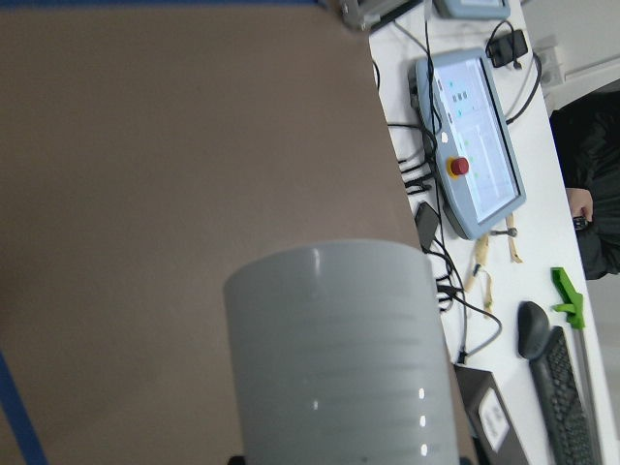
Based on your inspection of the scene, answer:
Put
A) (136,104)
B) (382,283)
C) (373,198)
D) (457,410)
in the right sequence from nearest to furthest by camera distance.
(382,283)
(136,104)
(373,198)
(457,410)

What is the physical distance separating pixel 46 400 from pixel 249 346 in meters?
0.223

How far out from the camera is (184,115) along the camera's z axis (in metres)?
0.344

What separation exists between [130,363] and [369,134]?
0.317m

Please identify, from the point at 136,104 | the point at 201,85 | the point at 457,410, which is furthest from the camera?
the point at 457,410

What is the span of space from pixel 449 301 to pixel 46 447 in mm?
513

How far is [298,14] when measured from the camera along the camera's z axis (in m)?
0.426

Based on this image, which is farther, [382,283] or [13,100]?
[13,100]

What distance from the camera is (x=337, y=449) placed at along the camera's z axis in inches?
4.13

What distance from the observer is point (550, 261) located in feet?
3.132

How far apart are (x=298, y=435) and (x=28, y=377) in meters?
0.233

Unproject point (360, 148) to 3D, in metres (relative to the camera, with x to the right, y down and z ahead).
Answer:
(0.052, -0.085, 0.464)

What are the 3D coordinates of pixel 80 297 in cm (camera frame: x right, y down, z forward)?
(-14.8, 4.3, 28.8)

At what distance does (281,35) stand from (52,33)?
0.192 metres

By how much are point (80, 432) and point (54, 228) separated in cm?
13.0

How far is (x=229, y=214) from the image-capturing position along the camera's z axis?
36.1 centimetres

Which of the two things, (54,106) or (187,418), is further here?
(187,418)

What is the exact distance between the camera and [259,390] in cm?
11.6

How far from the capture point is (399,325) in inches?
4.53

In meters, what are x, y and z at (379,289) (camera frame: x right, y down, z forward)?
(0.018, 0.015, 0.115)

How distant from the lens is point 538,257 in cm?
91.7

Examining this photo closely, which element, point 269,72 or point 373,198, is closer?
point 269,72

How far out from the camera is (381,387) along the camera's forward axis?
109 millimetres
